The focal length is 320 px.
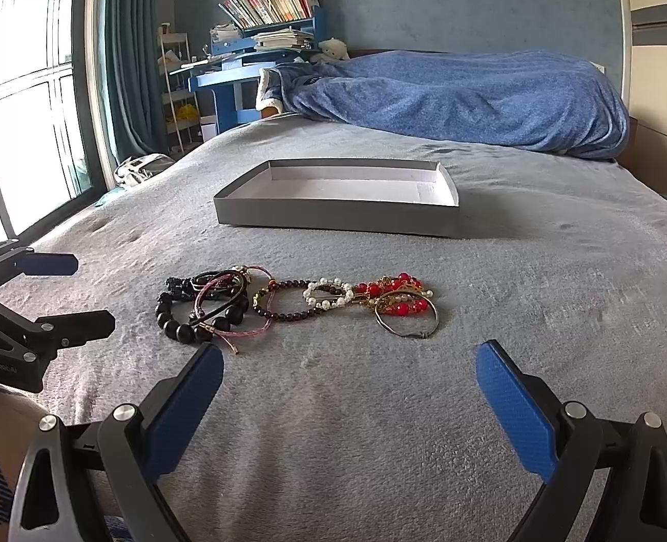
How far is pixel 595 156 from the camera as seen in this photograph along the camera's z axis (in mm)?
718

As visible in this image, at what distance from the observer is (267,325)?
0.23 meters

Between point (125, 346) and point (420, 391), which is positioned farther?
point (125, 346)

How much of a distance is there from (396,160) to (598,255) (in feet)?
1.07

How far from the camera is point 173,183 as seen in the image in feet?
1.80

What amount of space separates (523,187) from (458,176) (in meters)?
0.13

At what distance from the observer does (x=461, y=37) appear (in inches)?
52.33

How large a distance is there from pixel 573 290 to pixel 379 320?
0.652 feet

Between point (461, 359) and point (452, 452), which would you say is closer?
point (452, 452)

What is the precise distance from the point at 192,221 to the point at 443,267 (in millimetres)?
335

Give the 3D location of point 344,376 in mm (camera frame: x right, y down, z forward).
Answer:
(7, 66, 191)

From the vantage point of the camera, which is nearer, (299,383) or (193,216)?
(299,383)

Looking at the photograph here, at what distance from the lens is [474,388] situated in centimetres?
17.2

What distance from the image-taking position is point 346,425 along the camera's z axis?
161 millimetres

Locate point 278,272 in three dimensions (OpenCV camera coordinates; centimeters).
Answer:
(-5.2, 0.2, 29.6)

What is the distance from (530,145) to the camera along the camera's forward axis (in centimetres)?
80.1

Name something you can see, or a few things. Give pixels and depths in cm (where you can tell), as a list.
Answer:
- empty grey box [335, 218]: 34.8 cm
- thin metal bangle [407, 320]
- large black bead bracelet [182, 326]
- blue blanket [458, 98]: 89.1 cm
- dark small-bead bracelet [289, 305]

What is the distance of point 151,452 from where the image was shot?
0.194 ft
